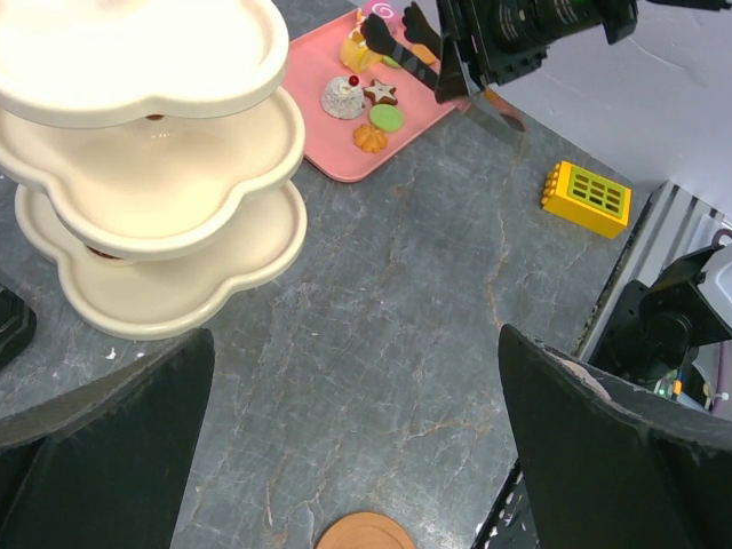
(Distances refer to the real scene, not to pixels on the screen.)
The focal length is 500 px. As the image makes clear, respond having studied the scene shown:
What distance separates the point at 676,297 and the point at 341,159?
378 mm

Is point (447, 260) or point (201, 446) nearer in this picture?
point (201, 446)

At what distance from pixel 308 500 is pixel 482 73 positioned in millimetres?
409

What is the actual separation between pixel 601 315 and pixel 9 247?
0.618 m

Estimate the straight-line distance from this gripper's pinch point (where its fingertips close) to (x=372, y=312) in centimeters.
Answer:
36.0

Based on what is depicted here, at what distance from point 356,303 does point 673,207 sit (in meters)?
0.479

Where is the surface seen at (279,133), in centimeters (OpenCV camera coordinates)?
(-7.4, -12.1, 42.4)

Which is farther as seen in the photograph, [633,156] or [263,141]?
[633,156]

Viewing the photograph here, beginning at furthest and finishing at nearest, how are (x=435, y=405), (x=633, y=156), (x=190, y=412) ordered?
(x=633, y=156)
(x=435, y=405)
(x=190, y=412)

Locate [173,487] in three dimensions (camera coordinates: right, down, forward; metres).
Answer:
(-0.045, 0.050, 0.115)

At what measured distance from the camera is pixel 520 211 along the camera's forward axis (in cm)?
61.9

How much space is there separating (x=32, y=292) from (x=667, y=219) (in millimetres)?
751

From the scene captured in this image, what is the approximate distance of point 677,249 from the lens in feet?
2.104

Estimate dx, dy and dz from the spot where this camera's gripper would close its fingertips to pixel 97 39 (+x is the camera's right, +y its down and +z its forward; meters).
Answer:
(-0.153, -0.156, 0.135)

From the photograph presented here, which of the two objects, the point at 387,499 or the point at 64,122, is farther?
the point at 387,499

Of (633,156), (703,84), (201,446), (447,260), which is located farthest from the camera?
(633,156)

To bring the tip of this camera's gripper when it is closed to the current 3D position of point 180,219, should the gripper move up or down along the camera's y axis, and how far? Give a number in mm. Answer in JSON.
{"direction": "up", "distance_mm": 60}

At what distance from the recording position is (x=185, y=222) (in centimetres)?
36.6

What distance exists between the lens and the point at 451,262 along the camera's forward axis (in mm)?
559

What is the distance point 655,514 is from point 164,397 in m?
0.096

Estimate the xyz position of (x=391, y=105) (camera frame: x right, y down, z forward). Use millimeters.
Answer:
(34, -223, 655)

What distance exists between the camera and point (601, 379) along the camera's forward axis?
0.100 meters

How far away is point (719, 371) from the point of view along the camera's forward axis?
0.556m

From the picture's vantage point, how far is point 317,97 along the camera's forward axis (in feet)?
2.092

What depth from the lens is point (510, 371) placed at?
0.448 ft

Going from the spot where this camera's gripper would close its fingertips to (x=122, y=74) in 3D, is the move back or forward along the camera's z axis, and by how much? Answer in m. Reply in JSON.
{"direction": "forward", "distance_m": 0.127}

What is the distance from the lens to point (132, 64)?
28.1 centimetres
